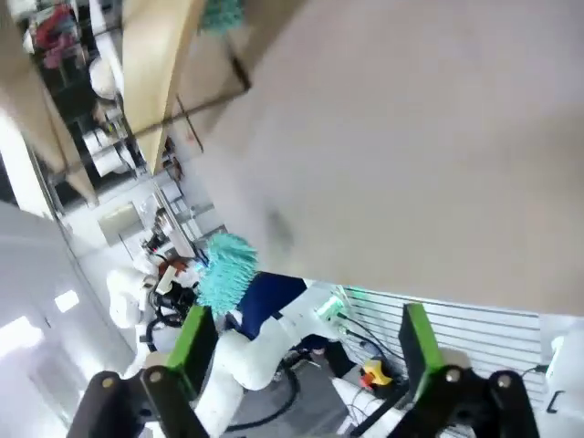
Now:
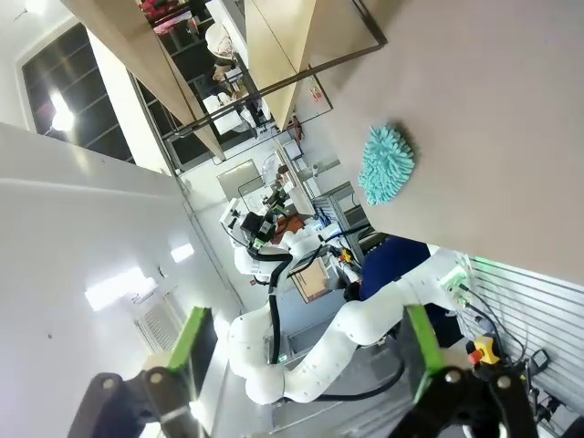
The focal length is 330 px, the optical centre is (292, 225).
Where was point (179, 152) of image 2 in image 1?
[60, 195]
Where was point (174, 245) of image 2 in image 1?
[59, 293]
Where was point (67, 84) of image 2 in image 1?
out of view
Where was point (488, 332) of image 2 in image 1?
[375, 355]
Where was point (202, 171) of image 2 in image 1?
[82, 214]
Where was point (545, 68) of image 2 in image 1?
[393, 104]
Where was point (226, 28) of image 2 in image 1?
[112, 67]
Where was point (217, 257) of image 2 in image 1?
[102, 305]
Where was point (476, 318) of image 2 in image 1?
[361, 344]
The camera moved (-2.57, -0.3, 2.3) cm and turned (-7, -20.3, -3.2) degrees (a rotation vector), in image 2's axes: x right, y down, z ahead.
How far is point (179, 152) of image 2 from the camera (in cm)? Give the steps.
Match in image 1: (60, 195)
Lens distortion: too large to triangulate
Depth ≈ 513.0 cm
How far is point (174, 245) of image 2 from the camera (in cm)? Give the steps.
Match in image 1: (59, 293)
Lens distortion: too large to triangulate
Depth ≈ 401.5 cm
